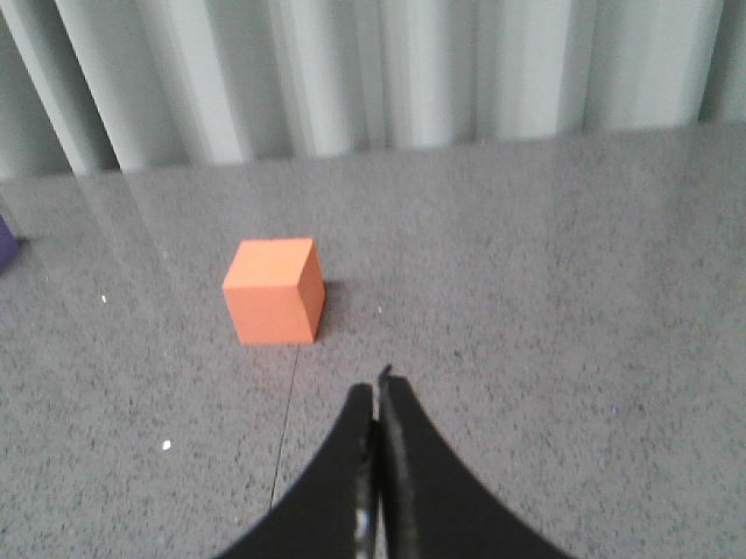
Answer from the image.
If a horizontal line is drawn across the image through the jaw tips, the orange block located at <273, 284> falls above it.
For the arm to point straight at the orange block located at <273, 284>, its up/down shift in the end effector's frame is 0.090 m down.
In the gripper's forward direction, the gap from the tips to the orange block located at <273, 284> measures 0.292 m.
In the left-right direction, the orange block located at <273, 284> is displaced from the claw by 0.076 m left.
